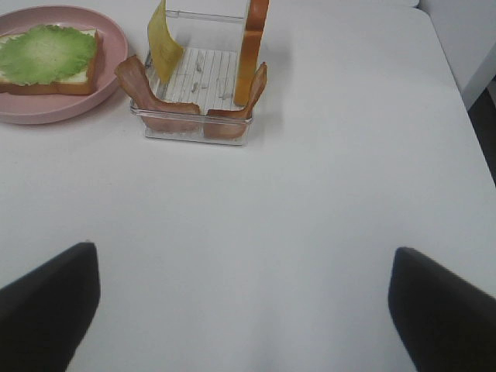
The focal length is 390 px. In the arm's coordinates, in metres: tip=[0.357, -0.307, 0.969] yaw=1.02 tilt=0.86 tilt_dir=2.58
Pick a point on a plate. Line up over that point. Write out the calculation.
Plate: at (50, 108)
Spot straight below the gripper: (238, 342)
Gap right in the image ≈ -0.218 m
Gap up in the image ≈ 0.254 m
Image right, in the arm's axes = (cos(yaw), sin(yaw)) = (cos(1.02), sin(1.02)) = (0.523, 0.852)
Image up, in the arm's axes = (-sin(yaw), cos(yaw)) = (-0.852, 0.523)
Move = gap right × image right + gap up × image up = -0.218 × (0.523, 0.852) + 0.254 × (-0.852, 0.523) = (-0.330, -0.053) m
New position = tip + move = (0.357, -0.307) + (-0.330, -0.053) = (0.027, -0.360) m
Distance to move = √((-0.330)² + (-0.053)²) = 0.334 m
Lined up to begin with (within 0.02 m)? 0.334 ≥ 0.02, so no
